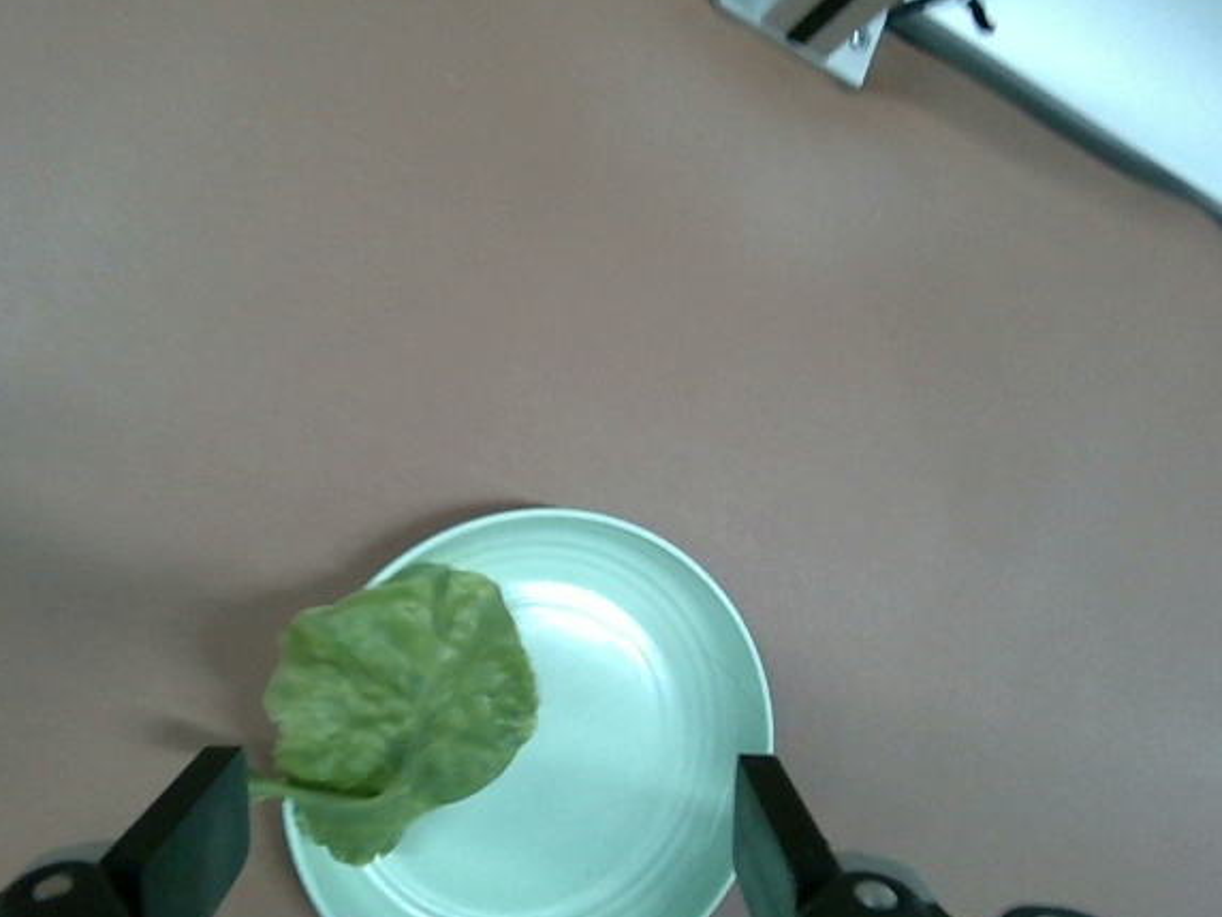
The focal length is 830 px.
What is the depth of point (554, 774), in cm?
33.5
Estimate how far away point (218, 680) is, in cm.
30.7
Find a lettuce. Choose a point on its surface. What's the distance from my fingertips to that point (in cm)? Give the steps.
Where the fingertips would meet: at (493, 792), depth ~ 16.4 cm
Lettuce: at (402, 695), depth ~ 29.8 cm
Forward = object depth - fingertip depth = 29.8 - 16.4 = 13.4 cm
Right of the fingertips ~ -4.1 cm
Down from the fingertips ~ 1.6 cm
Distance = sqrt(forward**2 + right**2 + down**2) = sqrt(13.4**2 + (-4.1)**2 + 1.6**2) = 14.1 cm
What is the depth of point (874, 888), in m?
0.105
